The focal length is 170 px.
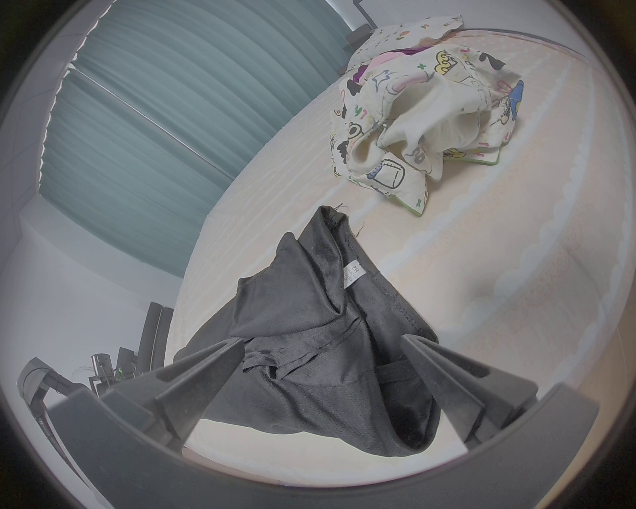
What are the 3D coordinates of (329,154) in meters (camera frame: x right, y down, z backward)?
(0.023, -0.207, -0.320)

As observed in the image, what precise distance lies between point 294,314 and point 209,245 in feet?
2.227

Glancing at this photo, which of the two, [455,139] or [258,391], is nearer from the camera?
[455,139]

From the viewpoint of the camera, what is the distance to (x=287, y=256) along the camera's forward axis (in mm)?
205

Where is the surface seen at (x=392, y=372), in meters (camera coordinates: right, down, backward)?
(0.048, 0.076, -0.094)

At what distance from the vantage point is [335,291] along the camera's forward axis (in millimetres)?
151

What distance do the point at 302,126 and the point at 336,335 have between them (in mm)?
782

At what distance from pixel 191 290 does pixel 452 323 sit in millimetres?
763

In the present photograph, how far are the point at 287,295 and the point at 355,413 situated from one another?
0.410 ft

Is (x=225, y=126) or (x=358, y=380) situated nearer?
(x=358, y=380)

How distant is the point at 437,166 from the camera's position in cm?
12.4

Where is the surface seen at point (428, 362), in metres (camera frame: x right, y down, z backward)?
(0.050, 0.048, -0.061)

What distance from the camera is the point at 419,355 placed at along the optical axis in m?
0.070

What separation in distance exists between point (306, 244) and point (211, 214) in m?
1.244

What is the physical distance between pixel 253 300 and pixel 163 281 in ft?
8.147

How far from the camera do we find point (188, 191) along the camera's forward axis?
1.373 m

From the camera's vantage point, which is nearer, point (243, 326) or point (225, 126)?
point (243, 326)

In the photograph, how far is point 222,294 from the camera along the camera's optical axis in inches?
13.84

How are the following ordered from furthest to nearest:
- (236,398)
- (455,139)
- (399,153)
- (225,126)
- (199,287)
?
(225,126)
(199,287)
(236,398)
(399,153)
(455,139)

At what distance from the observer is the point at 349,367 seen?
112 millimetres

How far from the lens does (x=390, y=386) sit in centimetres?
9.0

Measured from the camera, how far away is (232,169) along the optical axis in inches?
54.28

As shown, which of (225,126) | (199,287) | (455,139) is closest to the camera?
(455,139)
